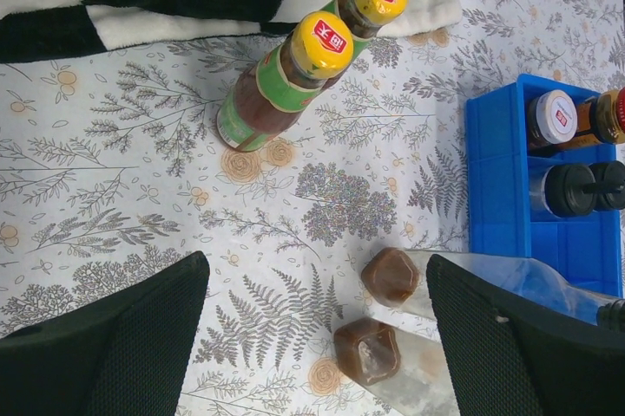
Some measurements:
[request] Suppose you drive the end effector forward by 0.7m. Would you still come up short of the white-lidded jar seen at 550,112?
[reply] No.
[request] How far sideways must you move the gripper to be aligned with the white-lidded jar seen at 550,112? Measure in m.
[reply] right 0.258
